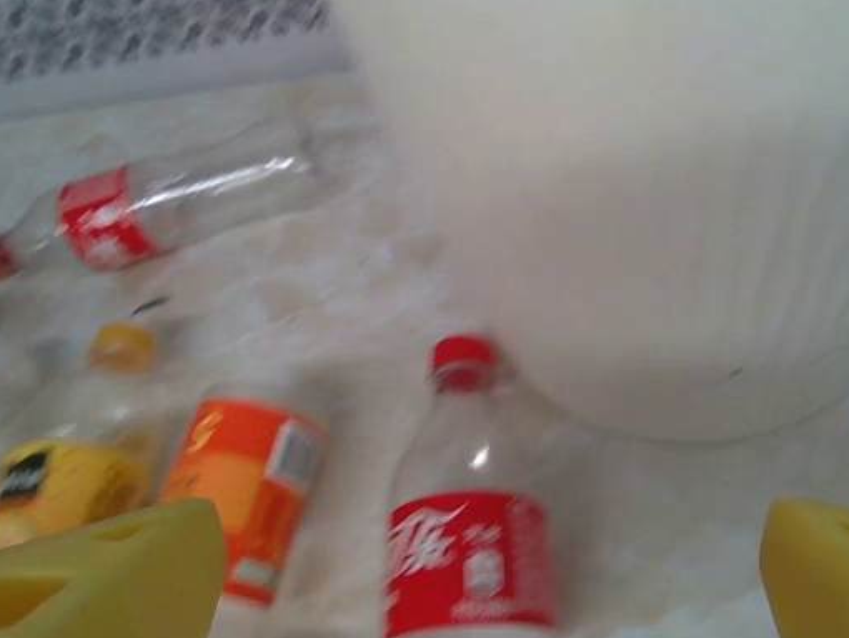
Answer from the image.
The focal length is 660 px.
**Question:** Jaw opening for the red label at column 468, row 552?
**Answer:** 59 millimeters

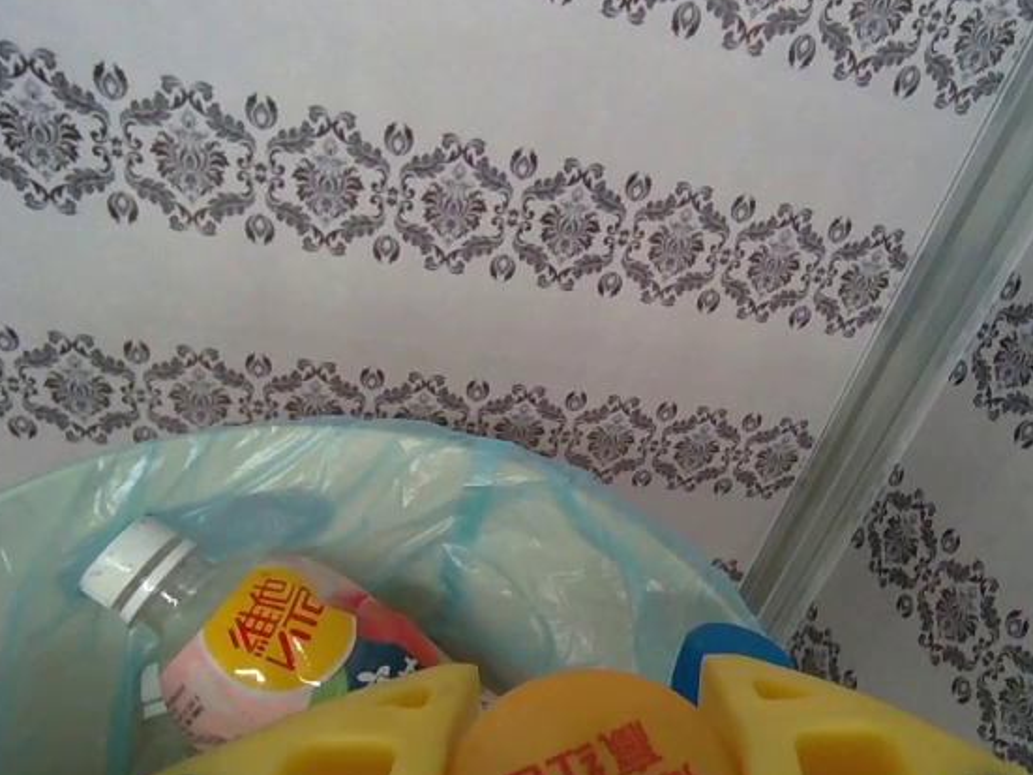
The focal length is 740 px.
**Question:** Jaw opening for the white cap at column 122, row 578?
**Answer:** 19 millimeters

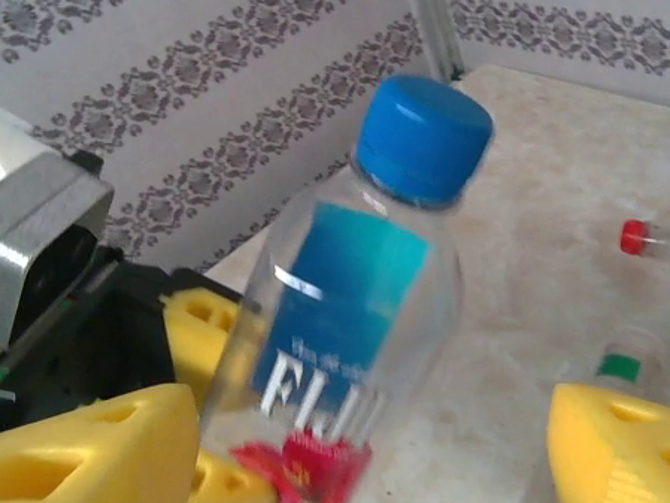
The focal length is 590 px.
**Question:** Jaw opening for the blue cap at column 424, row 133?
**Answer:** 29 millimeters

